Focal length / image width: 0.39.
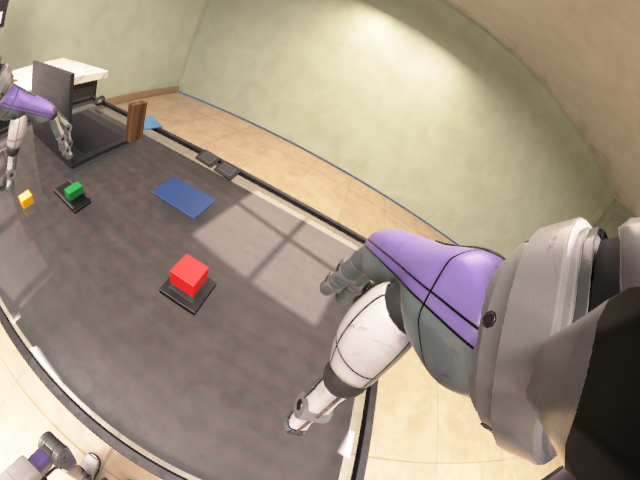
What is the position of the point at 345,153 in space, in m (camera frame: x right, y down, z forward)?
(0.397, -1.348, 3.685)

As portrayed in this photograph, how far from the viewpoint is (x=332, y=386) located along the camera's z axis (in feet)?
0.315

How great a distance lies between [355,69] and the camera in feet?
9.602

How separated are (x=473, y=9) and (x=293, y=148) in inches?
134.65

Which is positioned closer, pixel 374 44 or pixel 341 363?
pixel 341 363

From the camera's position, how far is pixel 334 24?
258.0 cm

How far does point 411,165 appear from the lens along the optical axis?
3.540 meters

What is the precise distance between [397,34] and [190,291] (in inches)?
151.19

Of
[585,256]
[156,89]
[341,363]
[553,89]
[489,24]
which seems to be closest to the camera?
[585,256]

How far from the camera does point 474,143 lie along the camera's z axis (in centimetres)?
307.1

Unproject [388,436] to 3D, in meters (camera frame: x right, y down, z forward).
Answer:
(0.418, 1.198, 1.137)

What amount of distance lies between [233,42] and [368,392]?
4.556 metres

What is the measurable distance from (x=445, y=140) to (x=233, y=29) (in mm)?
3805

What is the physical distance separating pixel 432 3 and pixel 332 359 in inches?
164.57

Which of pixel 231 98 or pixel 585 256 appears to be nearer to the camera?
pixel 585 256

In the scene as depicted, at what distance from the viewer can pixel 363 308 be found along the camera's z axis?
9.0 cm

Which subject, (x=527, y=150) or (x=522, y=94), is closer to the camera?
(x=522, y=94)

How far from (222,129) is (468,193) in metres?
3.906

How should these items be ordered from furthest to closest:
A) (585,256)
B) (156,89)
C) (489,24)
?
(156,89)
(489,24)
(585,256)

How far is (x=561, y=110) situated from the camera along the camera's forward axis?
7.301 ft

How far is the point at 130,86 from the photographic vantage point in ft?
8.030

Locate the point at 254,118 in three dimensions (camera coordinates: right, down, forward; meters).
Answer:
(-1.078, -2.000, 3.645)

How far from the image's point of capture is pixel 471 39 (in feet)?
7.248
